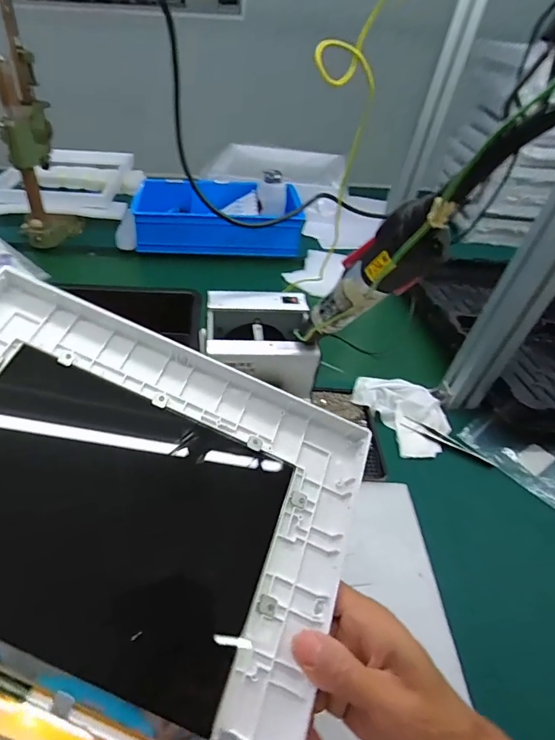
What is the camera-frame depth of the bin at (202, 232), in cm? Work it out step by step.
Opposite edges: (131, 214), (304, 220)
Physical span across the view: about 37.8 cm
Span in the image = sqrt((304 - 131)^2 + (220 - 214)^2) = 173 px
Focal length: about 430 px
Distance from the camera = focal length * physical span / span in the image = 430 * 37.8 / 173 = 94.0 cm
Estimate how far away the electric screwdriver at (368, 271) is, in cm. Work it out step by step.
Opposite edges: (296, 334), (432, 208)
Physical span across the view: about 13.9 cm
Span in the image = sqrt((432 - 296)^2 + (334 - 208)^2) = 185 px
Distance from the camera = focal length * physical span / span in the image = 430 * 13.9 / 185 = 32.3 cm
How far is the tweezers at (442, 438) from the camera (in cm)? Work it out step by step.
Opposite edges: (400, 420), (494, 464)
Physical span across the view: about 13.8 cm
Span in the image = sqrt((494 - 400)^2 + (464 - 420)^2) = 104 px
Distance from the camera = focal length * physical span / span in the image = 430 * 13.8 / 104 = 57.1 cm
